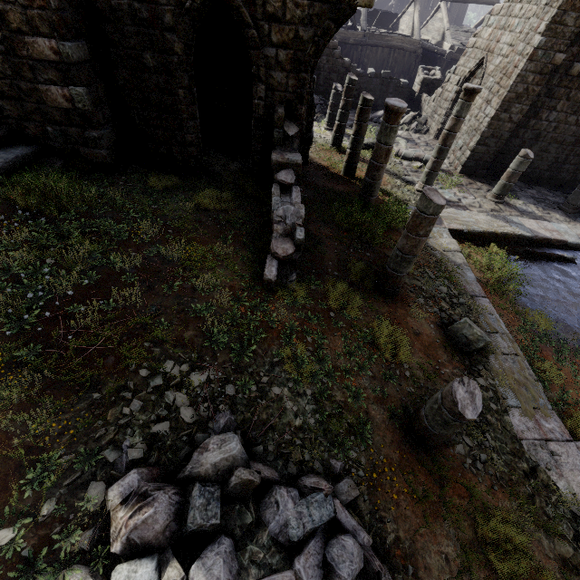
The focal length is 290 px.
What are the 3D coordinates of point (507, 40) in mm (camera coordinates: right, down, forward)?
(9677, -11132, 12930)

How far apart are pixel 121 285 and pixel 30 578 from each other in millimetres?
3543

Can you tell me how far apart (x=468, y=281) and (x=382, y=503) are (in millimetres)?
6948

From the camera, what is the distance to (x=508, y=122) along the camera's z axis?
13.0 metres

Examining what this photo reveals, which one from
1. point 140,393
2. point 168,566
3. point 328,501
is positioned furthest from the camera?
point 140,393

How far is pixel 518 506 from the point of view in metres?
4.66

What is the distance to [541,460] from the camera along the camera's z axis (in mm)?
5336

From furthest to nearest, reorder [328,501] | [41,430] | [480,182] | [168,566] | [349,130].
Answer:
1. [349,130]
2. [480,182]
3. [328,501]
4. [41,430]
5. [168,566]

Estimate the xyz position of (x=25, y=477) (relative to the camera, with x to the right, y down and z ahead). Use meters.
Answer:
(-2.70, 1.91, 2.96)

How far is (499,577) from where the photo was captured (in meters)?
3.92

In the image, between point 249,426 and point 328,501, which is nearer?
point 328,501

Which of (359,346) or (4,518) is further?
(359,346)

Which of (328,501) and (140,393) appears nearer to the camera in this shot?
(328,501)

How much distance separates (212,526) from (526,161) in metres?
15.5

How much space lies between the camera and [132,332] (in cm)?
438

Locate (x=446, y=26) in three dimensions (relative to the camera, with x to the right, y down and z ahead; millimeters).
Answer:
(13249, -22312, 24578)

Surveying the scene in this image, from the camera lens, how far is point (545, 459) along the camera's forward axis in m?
5.35

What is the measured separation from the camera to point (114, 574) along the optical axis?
2.56m

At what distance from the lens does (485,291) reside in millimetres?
8719

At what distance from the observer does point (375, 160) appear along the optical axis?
830 centimetres

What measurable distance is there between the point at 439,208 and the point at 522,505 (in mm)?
5173

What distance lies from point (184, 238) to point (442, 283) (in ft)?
22.9

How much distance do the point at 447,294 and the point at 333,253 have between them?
133 inches
